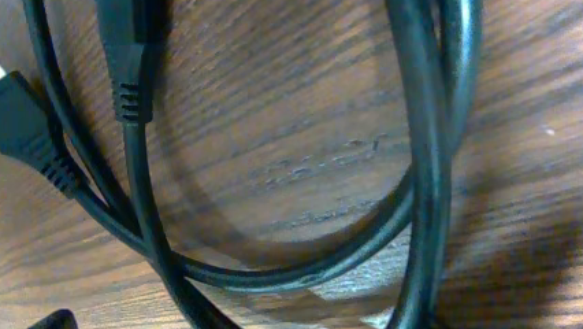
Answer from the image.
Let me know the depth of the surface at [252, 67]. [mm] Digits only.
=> 96
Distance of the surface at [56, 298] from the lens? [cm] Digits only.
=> 20
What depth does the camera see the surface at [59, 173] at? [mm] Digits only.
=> 134
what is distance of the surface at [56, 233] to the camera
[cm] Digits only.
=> 18
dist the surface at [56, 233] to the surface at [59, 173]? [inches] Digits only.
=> 2
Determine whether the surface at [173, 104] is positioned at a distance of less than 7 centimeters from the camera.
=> no
